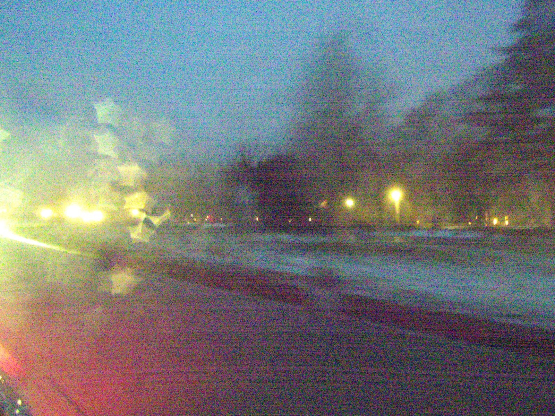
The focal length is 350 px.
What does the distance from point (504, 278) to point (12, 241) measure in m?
23.6

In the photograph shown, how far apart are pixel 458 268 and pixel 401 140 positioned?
707 cm

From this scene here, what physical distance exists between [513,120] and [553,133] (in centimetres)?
238

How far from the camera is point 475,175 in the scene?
87.2 feet

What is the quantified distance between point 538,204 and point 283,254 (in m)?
59.5

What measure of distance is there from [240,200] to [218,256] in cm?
3861

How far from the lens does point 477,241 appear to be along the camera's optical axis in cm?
2183

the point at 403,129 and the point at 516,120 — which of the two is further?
the point at 516,120

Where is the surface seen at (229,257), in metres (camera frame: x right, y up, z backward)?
(-1.51, -1.50, -10.85)

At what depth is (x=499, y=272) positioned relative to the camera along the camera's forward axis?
902cm

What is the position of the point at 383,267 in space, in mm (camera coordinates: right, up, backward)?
(2862, -1553, -9458)

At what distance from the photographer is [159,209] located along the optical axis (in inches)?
1562

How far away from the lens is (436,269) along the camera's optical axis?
375 inches

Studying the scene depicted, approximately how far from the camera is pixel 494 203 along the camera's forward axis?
3250 cm

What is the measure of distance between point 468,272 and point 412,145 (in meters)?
7.08

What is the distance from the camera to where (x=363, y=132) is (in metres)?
12.9

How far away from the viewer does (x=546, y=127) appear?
2283 centimetres

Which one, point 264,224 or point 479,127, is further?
point 264,224

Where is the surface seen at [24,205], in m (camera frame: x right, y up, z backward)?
(-54.01, 0.48, -72.30)

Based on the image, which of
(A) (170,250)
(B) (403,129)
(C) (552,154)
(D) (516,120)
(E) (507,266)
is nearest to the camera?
(E) (507,266)

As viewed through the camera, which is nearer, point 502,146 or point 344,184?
point 344,184

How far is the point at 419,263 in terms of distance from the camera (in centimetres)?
1027

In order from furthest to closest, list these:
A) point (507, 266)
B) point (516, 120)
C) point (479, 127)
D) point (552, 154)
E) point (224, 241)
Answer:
point (479, 127) > point (552, 154) > point (516, 120) > point (224, 241) > point (507, 266)
